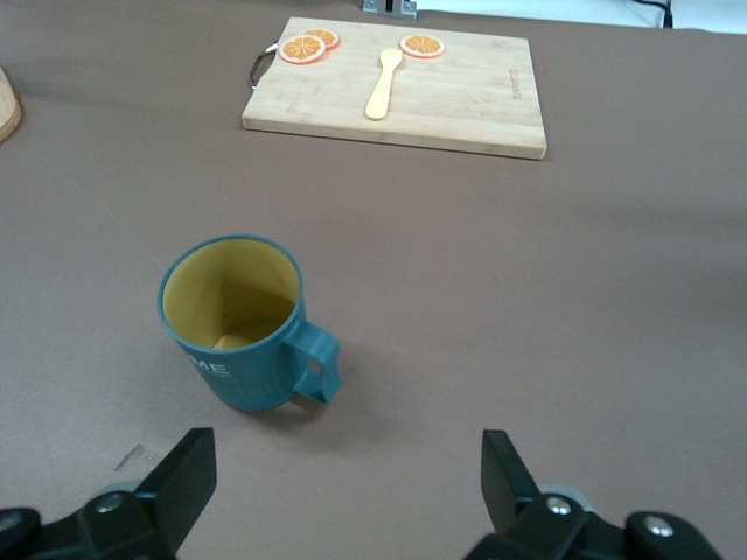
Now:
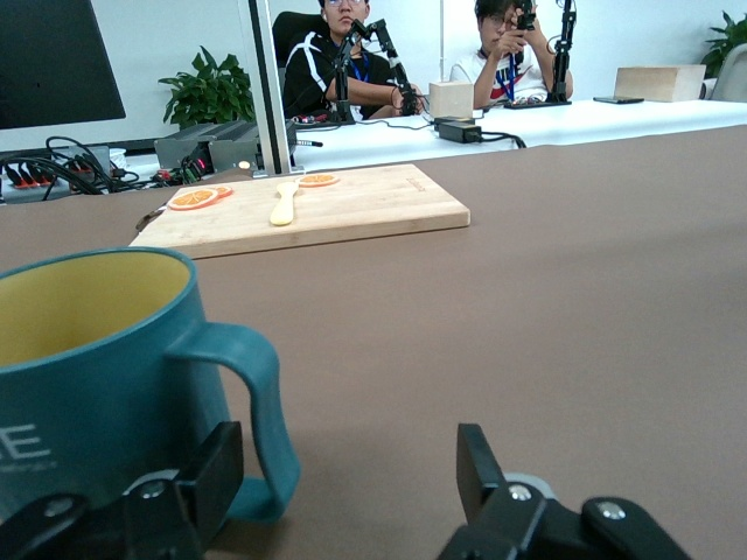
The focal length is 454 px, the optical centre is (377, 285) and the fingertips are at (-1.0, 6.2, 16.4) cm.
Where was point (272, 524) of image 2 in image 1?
[319, 404]
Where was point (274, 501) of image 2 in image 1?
[323, 397]
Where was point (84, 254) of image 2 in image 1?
[231, 237]
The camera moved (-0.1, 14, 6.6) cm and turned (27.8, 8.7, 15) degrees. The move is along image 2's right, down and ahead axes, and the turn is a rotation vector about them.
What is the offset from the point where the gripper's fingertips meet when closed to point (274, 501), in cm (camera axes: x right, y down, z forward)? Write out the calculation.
In image 1: (323, 397)
Lens distortion: small
With the camera's turn undone = (323, 397) rotated by (-27.8, -8.7, -15) degrees = (300, 722)
Shift in y = 722 - 501 = 221 px
Pixels from centre = 722 - 285 = 437 px
Depth = (focal length * move down - pixels from centre * move ahead) / shift = (454 * 14 - 437 * 6.6) / 221 = (6356 - 2884.2) / 221 = 3471.8 / 221 = 15.7 cm
Right of the camera = (x - centre x) * depth / focal length = (274 - 377) * 15.7 / 454 = -3.6 cm
Down from the camera = (y - centre y) * depth / focal length = (501 - 285) * 15.7 / 454 = 7.5 cm
From the fingertips = (right, down, depth) - fingertips = (-3.6, 7.5, 15.7) - (-1.0, 6.2, 16.4) = (-2.6, 1.3, -0.7) cm
Between the fingers? maybe
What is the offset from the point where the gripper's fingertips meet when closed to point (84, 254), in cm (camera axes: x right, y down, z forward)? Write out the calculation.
In image 1: (231, 237)
Lens distortion: small
With the camera's turn undone = (231, 237) rotated by (-27.8, -8.7, -15) degrees = (154, 528)
Shift in y = 528 - 254 = 274 px
Pixels from centre = 528 - 285 = 243 px
Depth = (focal length * move down - pixels from centre * move ahead) / shift = (454 * 14 - 243 * 6.6) / 274 = (6356 - 1603.8) / 274 = 4752.2 / 274 = 17.3 cm
Right of the camera = (x - centre x) * depth / focal length = (84 - 377) * 17.3 / 454 = -11.2 cm
Down from the camera = (y - centre y) * depth / focal length = (254 - 285) * 17.3 / 454 = -1.2 cm
From the fingertips = (right, down, depth) - fingertips = (-11.2, -1.2, 17.3) - (-1.0, 6.2, 16.4) = (-10.2, -7.4, 0.9) cm
Between the fingers? no
